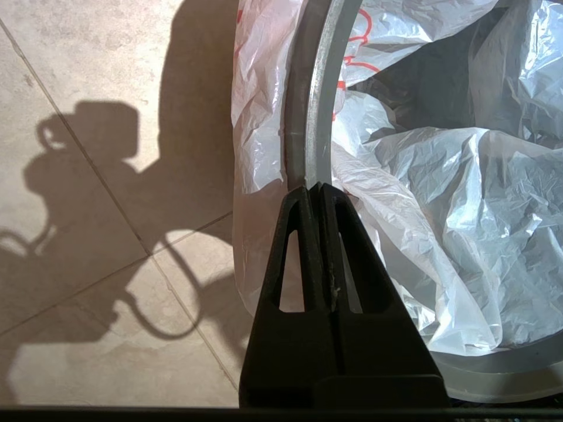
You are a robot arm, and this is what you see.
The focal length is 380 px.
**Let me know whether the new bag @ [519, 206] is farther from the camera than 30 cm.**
No.

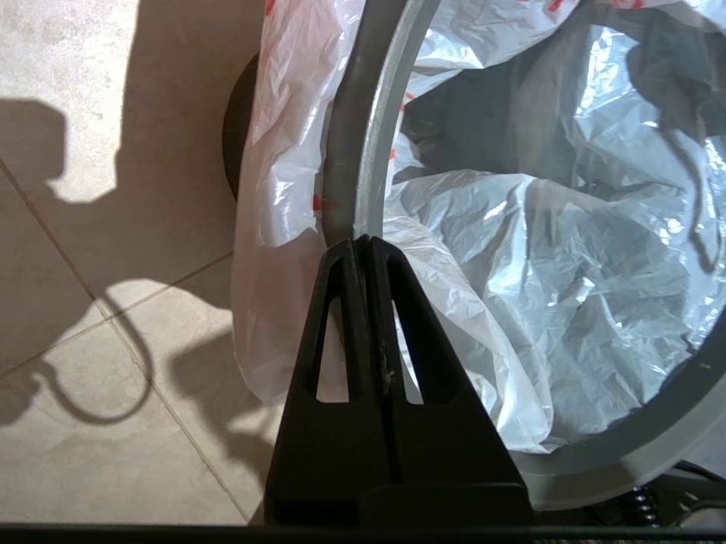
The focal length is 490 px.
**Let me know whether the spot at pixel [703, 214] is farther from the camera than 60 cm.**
No.

